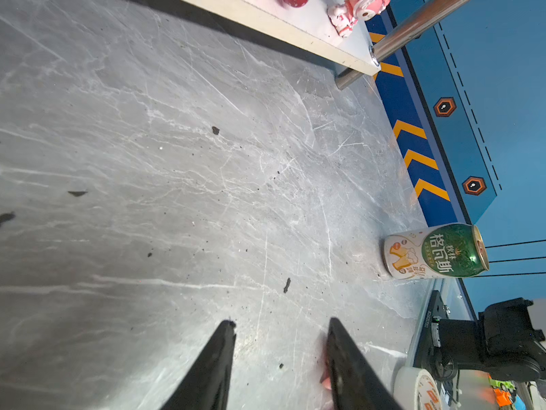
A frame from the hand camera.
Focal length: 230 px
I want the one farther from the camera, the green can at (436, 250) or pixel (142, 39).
The green can at (436, 250)
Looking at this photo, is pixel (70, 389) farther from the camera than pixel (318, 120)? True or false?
False
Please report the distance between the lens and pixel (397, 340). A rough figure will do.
Approximately 32 centimetres
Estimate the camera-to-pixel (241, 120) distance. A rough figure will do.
Approximately 22 centimetres
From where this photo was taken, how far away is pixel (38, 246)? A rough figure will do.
Approximately 11 centimetres
